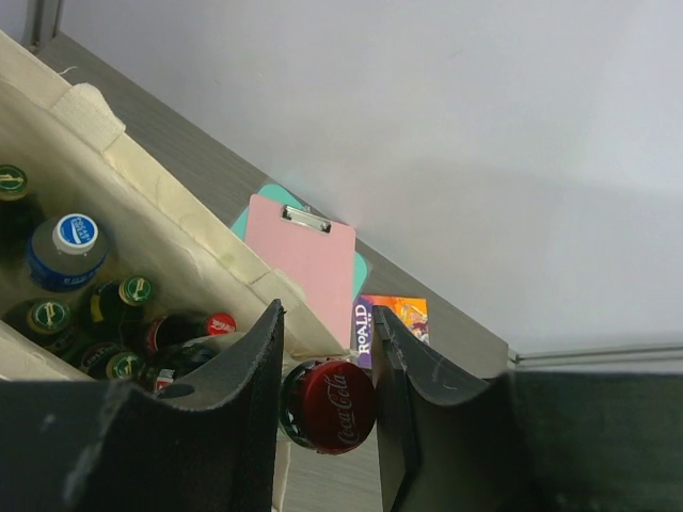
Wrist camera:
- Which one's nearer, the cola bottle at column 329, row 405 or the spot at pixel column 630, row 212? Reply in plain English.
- Comparing the cola bottle at column 329, row 405 with the spot at pixel column 630, row 212, the nearer to the camera is the cola bottle at column 329, row 405.
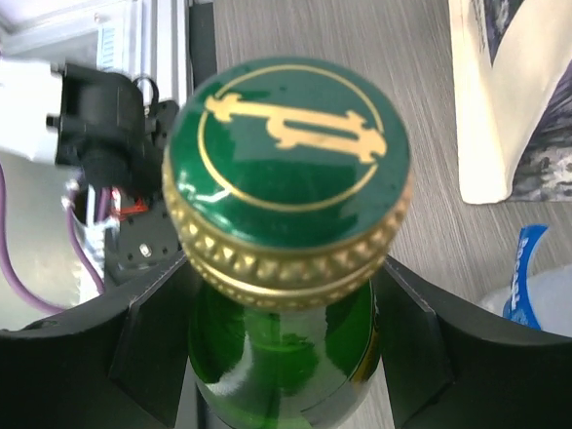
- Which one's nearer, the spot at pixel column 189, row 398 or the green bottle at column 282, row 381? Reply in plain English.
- Comparing the spot at pixel column 189, row 398 with the green bottle at column 282, row 381, the nearer to the camera is the green bottle at column 282, row 381.
